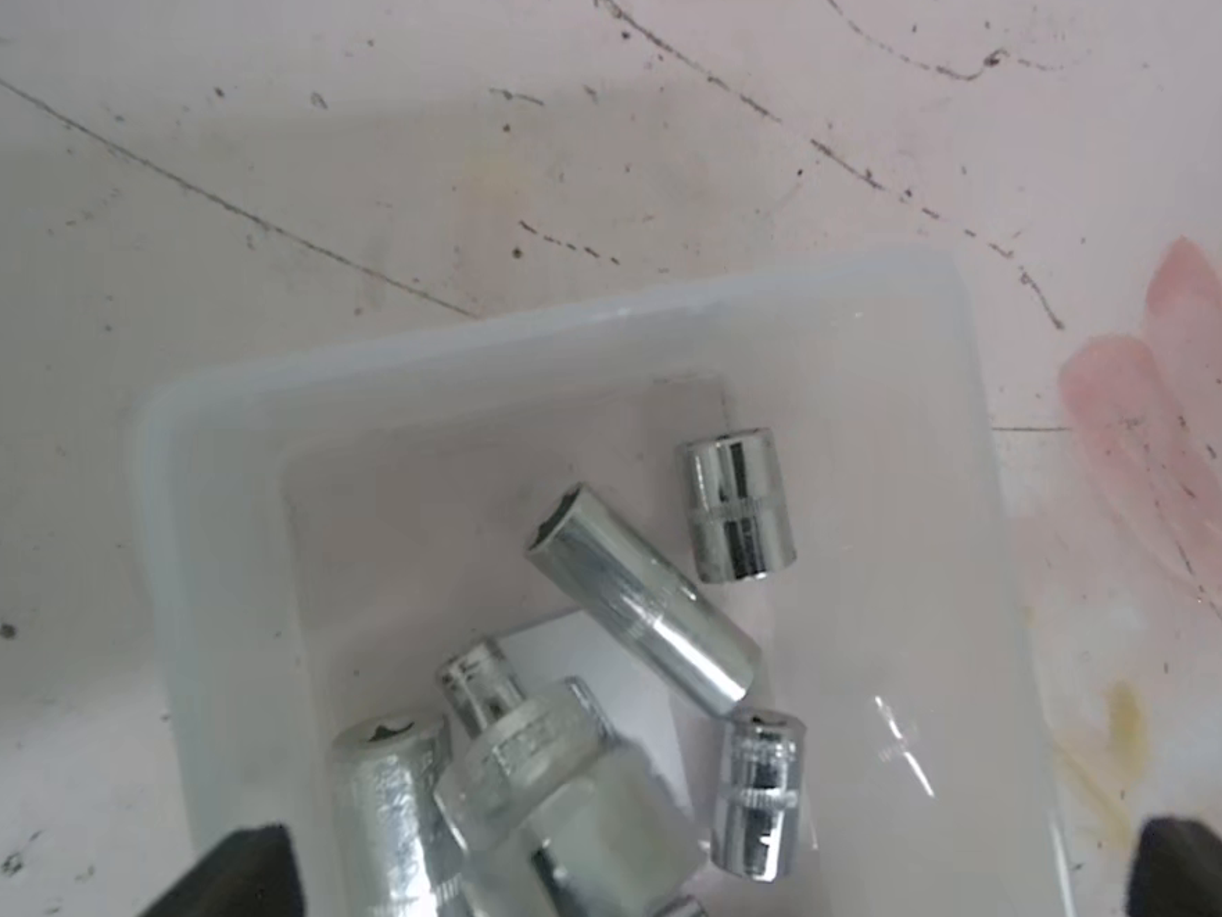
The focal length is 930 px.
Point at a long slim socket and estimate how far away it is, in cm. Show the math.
Pixel: (587, 550)
Edges: (549, 515), (746, 692)
Apparent size = sqrt((746 - 549)^2 + (692 - 515)^2) = 265 px
Physical size: about 4.9 cm
Distance from the camera = focal length * physical size / apparent size = 930 * 4.9 / 265 = 17.2 cm
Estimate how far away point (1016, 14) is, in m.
0.24
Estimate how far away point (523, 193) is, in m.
0.19
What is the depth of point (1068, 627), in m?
0.23
